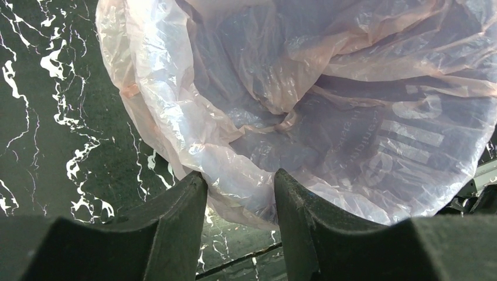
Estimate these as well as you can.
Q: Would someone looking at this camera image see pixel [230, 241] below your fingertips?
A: yes
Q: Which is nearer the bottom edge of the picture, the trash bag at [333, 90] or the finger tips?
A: the finger tips
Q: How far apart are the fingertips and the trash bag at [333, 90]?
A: 20.1 cm
